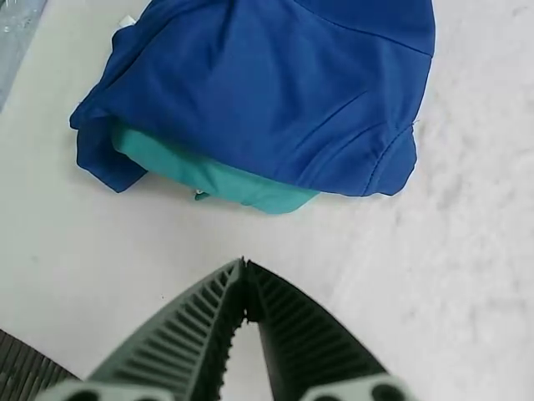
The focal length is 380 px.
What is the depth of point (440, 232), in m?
0.269
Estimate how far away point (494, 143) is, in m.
0.268
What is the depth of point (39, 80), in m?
0.356
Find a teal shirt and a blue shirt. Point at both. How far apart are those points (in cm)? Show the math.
Teal shirt: at (226, 179), depth: about 26.7 cm
Blue shirt: at (267, 93), depth: about 25.1 cm
Offset across the image: about 6.3 cm
Depth offset = 26.7 - 25.1 = 1.6 cm
Total distance = sqrt(offset across the image^2 + depth offset^2) = sqrt(6.3^2 + 1.6^2) = 6.5 cm
